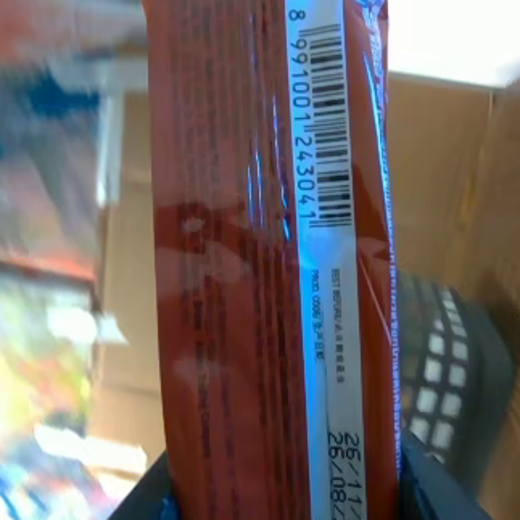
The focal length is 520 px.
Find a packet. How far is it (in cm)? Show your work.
Position in the image: (274, 247)
Edges: (158, 293), (393, 285)
Size in pixels = √((393 − 158)² + (293 − 285)²) = 235 px
Physical size ≈ 3.4 cm
Distance from the camera = focal length × physical size / size in pixels = 520 × 3.4 / 235 = 7.5 cm
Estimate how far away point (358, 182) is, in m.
0.072
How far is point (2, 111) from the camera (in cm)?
90.6
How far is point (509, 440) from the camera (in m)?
0.472
